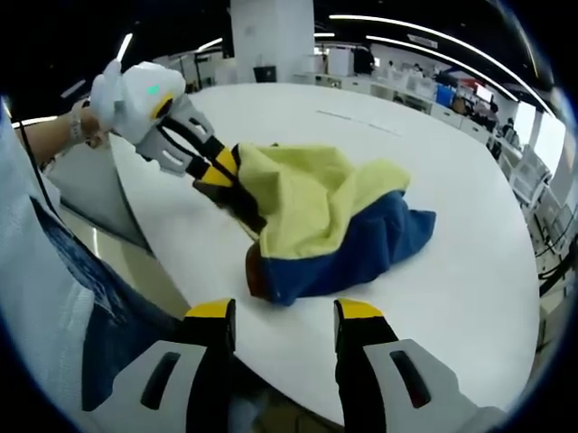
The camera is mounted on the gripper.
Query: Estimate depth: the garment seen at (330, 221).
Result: Around 16.8 centimetres
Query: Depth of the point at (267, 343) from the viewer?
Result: Around 13.1 centimetres
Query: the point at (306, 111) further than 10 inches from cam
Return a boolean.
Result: True
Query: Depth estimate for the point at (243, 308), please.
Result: Around 15.3 centimetres
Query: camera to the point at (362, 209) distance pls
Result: Around 19.4 centimetres
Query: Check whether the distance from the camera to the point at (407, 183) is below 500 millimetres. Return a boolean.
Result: True
